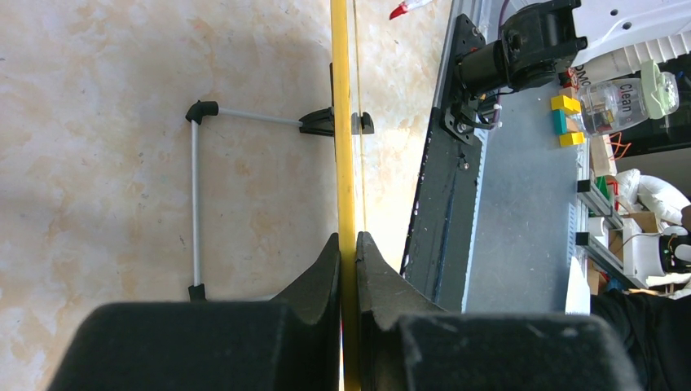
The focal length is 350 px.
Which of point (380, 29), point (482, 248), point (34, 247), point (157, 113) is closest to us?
point (34, 247)

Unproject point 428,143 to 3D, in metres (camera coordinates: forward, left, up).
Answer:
(0.450, -0.098, 0.066)

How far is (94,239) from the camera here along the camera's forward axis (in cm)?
21.7

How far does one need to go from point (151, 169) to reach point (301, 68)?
0.17 metres

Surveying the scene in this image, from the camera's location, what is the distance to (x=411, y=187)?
0.42 meters

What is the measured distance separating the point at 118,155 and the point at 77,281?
0.08 metres

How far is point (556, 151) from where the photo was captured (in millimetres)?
730

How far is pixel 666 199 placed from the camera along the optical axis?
2463 millimetres

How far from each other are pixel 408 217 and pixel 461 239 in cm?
10.5

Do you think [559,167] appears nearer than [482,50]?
No

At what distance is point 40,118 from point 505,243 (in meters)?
0.56

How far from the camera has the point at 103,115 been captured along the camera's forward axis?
8.91 inches

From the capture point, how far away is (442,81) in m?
0.48

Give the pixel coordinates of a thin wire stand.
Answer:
[195, 204]

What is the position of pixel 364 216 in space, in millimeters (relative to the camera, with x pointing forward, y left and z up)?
(367, -14, -22)

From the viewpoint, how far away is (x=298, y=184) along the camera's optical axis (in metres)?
0.32

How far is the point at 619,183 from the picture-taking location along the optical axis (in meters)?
2.67

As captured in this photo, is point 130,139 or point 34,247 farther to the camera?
point 130,139
